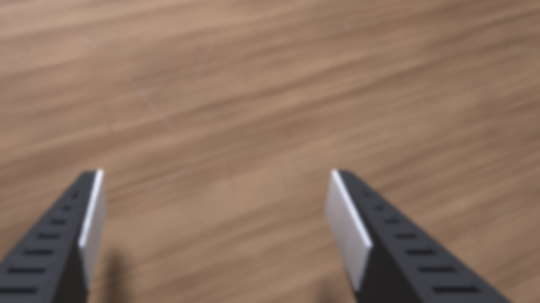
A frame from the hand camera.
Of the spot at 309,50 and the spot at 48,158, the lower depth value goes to the spot at 48,158.
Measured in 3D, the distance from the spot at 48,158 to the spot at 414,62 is 151 millimetres.
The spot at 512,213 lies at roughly 222 millimetres from the camera.
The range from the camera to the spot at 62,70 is 144 millimetres.
